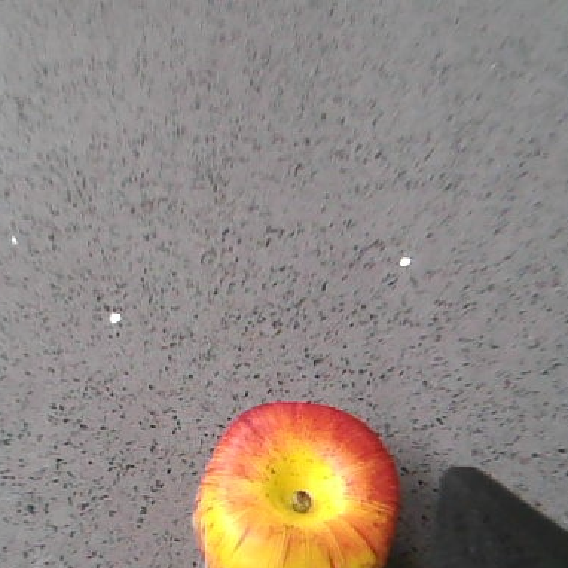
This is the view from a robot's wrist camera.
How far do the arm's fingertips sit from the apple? approx. 4.4 inches
